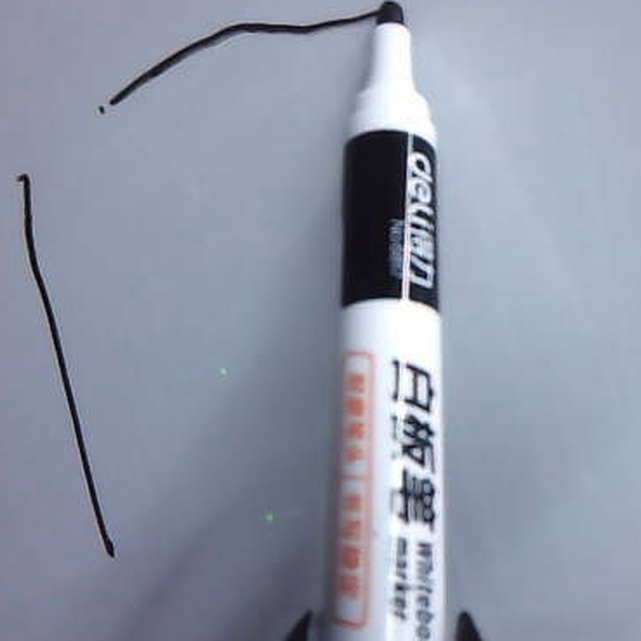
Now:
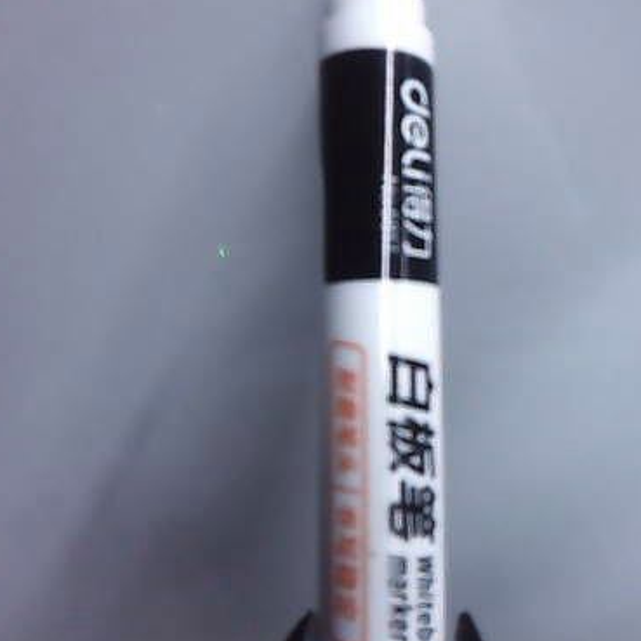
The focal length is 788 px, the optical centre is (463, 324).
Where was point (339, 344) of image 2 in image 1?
moved
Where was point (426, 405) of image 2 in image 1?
moved
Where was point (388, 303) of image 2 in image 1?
moved
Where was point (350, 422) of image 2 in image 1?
moved
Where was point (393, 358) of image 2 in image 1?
moved
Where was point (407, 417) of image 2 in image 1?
moved
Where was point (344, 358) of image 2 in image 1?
moved
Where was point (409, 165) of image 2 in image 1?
moved
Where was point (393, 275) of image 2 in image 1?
moved
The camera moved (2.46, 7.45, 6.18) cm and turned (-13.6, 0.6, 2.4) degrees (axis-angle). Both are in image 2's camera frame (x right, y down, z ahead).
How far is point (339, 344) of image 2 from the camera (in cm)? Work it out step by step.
Same point in image 1: it moved, so can't triangulate
Depth by eye ≈ 9.5 cm
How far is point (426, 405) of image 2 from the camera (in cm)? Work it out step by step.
Same point in image 1: it moved, so can't triangulate
Depth by eye ≈ 9.6 cm
